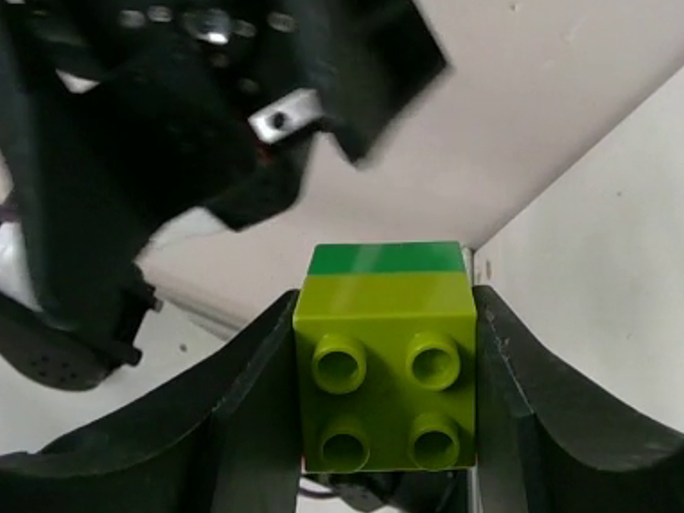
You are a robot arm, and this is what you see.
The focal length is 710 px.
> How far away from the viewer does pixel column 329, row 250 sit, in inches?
6
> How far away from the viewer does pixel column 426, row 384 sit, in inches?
5
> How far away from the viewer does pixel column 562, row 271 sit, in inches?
27
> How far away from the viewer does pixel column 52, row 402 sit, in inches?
45
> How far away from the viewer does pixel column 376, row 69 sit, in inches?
8
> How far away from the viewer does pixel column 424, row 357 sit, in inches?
5
